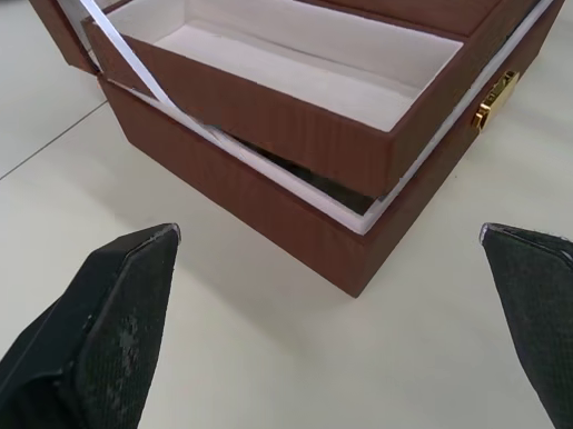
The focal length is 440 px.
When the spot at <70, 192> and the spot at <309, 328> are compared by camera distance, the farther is the spot at <70, 192>.
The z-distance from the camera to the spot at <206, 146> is 20.0 cm.
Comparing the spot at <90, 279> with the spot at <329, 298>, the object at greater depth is the spot at <329, 298>.
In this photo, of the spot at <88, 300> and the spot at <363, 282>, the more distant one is the spot at <363, 282>.
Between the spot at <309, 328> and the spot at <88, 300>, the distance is 15.2 cm.
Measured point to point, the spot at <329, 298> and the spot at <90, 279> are 15.5 cm apart.
